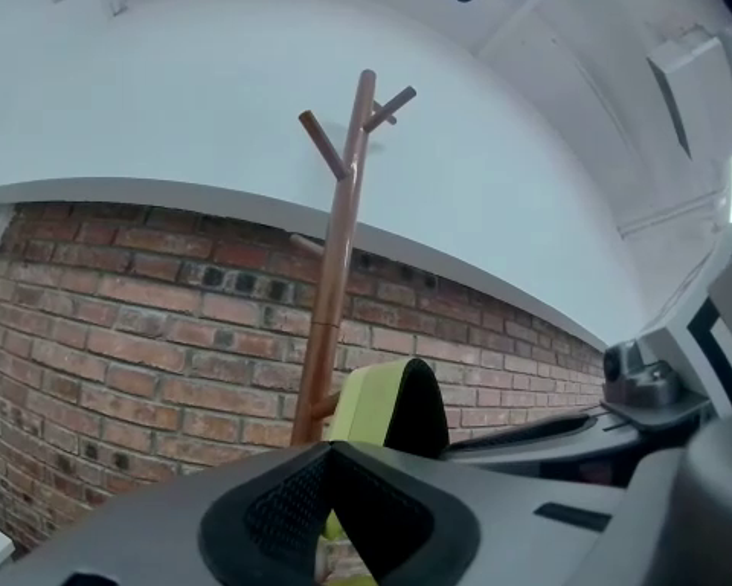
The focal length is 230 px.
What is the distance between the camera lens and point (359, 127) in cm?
31.4

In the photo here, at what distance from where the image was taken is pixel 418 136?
515mm

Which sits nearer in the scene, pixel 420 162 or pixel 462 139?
pixel 420 162

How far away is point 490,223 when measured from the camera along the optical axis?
54.0 centimetres

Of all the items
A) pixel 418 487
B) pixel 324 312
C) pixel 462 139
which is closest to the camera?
pixel 418 487

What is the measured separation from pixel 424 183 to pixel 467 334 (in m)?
0.42

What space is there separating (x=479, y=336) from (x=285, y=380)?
560mm

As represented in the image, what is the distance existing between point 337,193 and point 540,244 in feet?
2.19

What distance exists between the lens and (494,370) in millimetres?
663

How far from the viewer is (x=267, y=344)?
1.365 ft

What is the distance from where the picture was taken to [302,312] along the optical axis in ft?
1.51

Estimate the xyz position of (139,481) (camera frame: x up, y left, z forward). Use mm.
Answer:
(-363, 444, 226)

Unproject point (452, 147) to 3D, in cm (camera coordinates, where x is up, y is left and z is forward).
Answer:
(38.2, -22.9, 55.8)

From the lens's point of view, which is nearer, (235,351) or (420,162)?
(235,351)

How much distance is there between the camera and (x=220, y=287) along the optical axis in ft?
1.32

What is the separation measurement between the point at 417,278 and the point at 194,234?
533 millimetres

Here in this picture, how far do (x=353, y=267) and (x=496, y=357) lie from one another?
1.748 feet

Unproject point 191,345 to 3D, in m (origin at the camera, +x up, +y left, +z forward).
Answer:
(-0.092, 0.330, 0.353)

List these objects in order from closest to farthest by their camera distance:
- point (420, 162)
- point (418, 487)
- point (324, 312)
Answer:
point (418, 487) < point (324, 312) < point (420, 162)

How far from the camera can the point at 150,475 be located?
0.24 metres

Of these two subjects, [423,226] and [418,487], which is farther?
[423,226]

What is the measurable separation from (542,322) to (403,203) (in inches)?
31.90

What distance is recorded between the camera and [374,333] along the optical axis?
1.699 ft
